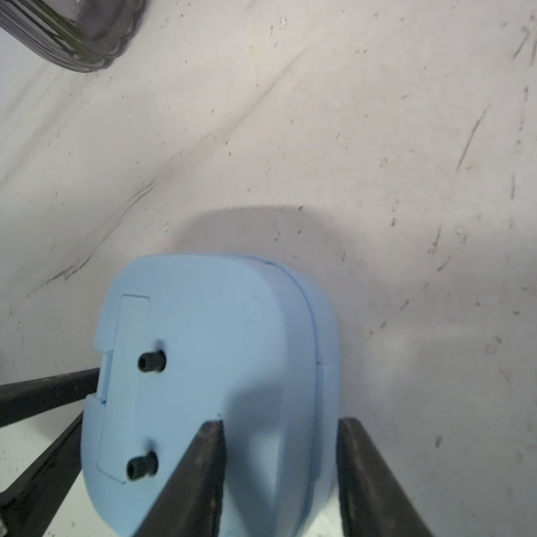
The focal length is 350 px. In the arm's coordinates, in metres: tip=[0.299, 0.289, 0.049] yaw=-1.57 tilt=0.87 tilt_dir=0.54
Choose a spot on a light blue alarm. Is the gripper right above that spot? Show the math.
Light blue alarm: pixel (217, 336)
Spot straight below the gripper: (280, 438)
Offset right in the image ≈ -0.018 m
Offset up in the image ≈ 0.025 m
Image right, in the arm's axes = (cos(yaw), sin(yaw)) = (cos(-1.57), sin(-1.57)) = (0.001, -1.000)
Image up, in the arm's axes = (-sin(yaw), cos(yaw)) = (1.000, 0.001)
Move = offset right × image right + offset up × image up = -0.018 × (0.001, -1.000) + 0.025 × (1.000, 0.001) = (0.025, 0.018) m
New position = tip + move = (0.299, 0.289) + (0.025, 0.018) = (0.324, 0.307) m
Length of the move = √(0.025² + 0.018²) = 0.031 m
Lined up (within 0.02 m)? 0.031 ≥ 0.02, so no
